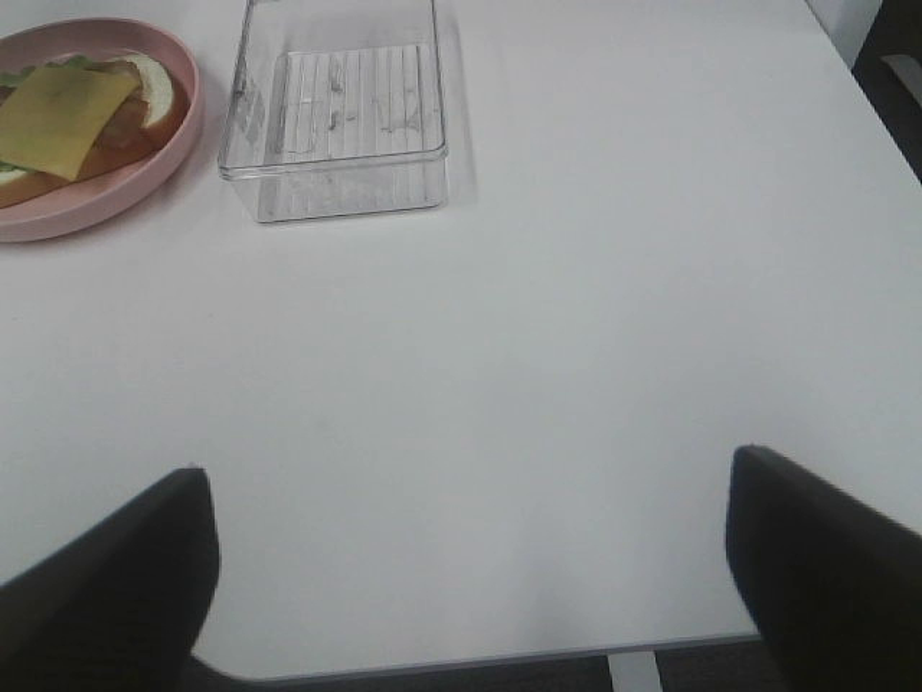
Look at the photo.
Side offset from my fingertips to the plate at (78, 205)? 220 mm left
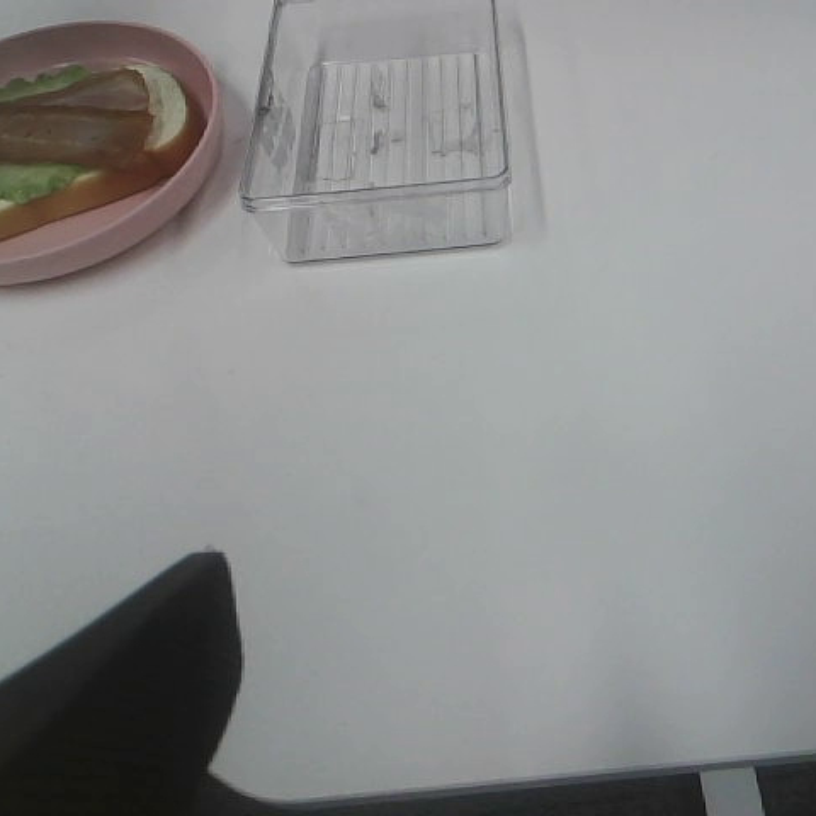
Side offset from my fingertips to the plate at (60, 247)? 226 mm left
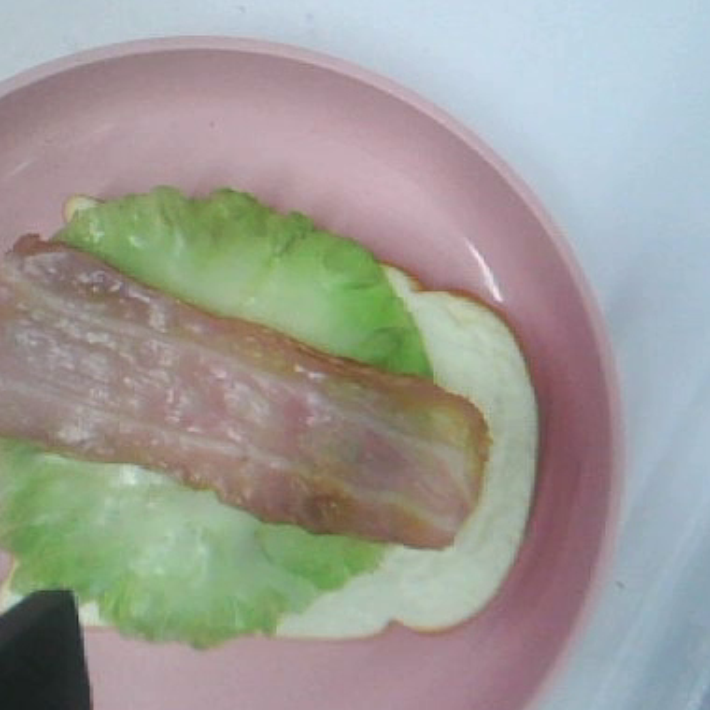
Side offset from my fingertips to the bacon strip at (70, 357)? 79 mm left
